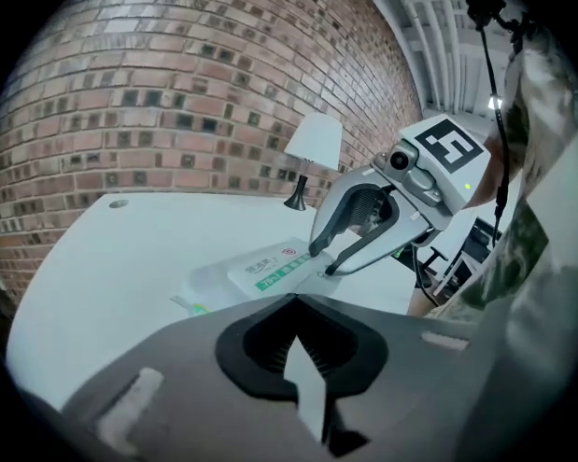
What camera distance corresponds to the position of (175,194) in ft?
1.193

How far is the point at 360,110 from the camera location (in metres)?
0.607

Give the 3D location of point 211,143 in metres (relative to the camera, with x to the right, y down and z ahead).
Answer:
(-0.243, -0.273, 0.366)

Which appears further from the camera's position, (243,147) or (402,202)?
(243,147)

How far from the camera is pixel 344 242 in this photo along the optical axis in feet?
1.345

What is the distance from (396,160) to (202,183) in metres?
0.508

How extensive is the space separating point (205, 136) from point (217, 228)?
0.990 feet

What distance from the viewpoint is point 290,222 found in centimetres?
42.7

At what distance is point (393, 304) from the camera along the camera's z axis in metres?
0.223

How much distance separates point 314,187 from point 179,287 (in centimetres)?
70.4

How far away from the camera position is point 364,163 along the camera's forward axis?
88.2 centimetres

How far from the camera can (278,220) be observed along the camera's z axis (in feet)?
1.359

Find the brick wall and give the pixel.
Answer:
(179, 93)

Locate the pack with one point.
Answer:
[259, 272]

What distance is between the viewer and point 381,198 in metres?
0.127

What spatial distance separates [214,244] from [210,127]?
1.195ft

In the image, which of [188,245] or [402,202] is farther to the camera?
[188,245]

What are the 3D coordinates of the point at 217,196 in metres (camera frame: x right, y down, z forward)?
(-0.244, -0.117, 0.442)

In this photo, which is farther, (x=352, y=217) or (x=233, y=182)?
(x=233, y=182)
